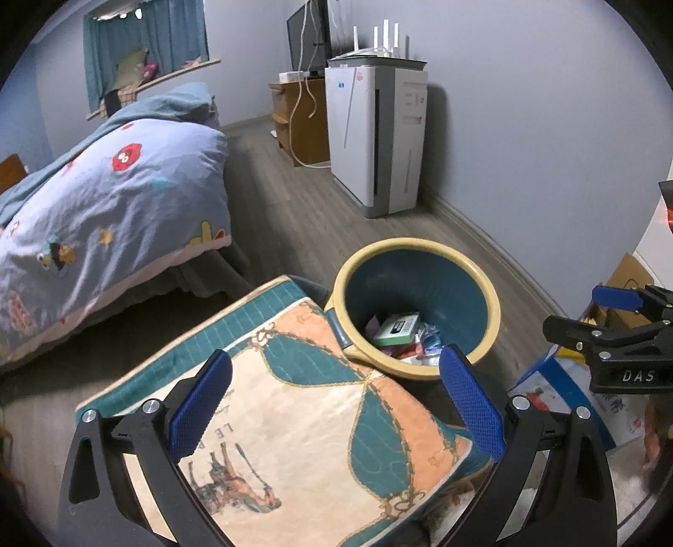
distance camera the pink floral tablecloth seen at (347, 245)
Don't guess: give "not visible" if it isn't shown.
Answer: not visible
